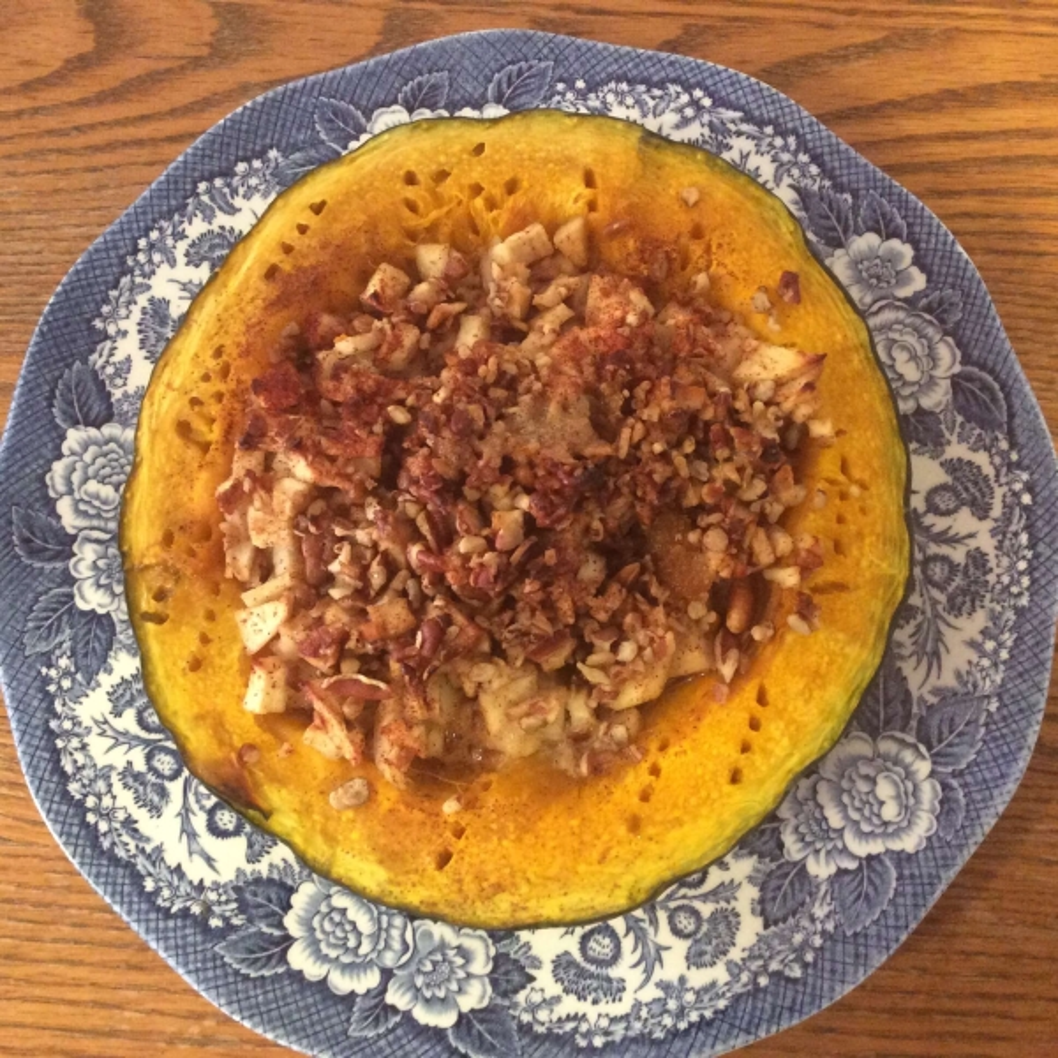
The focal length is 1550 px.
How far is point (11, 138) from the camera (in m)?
0.47
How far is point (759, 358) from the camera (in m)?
0.36
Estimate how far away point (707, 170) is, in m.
0.37
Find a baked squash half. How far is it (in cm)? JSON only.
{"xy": [686, 732], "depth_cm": 36.0}
